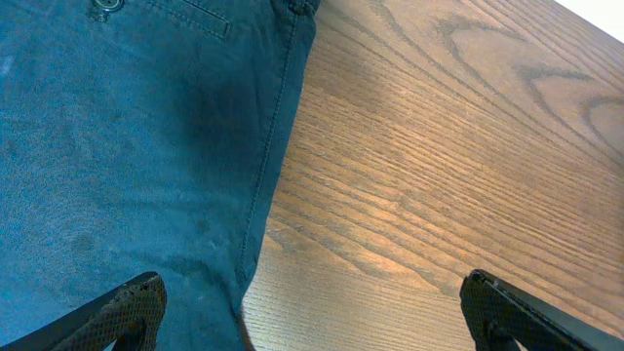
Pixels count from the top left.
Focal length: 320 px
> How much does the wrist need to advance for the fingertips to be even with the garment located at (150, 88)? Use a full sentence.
The fingertips would come level with the garment located at (150, 88) after a forward move of 4.8 inches.
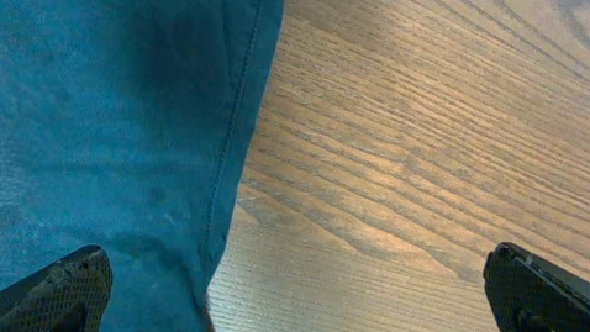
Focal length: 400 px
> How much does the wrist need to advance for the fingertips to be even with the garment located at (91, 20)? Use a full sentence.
The fingertips would come level with the garment located at (91, 20) after a forward move of 4.9 inches.
